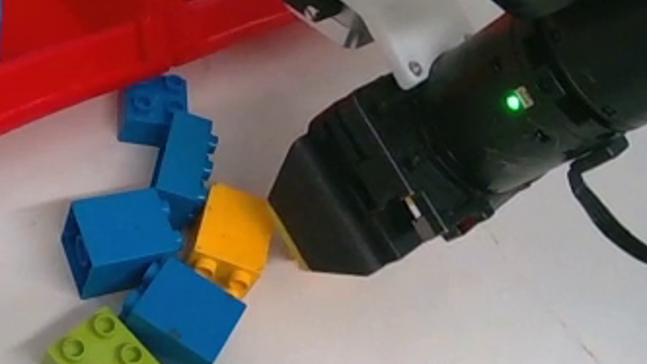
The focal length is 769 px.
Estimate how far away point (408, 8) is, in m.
0.288
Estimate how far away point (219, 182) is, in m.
0.383
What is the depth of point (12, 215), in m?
0.340
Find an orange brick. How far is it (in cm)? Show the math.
Position in the image: (238, 234)
Edges: (197, 227), (270, 256)
Apparent size = √((270 − 197)² + (256 − 227)²) = 79 px
Actual size ≈ 3.4 cm
Depth = focal length × actual size ÷ apparent size = 769 × 3.4 ÷ 79 = 33.1 cm
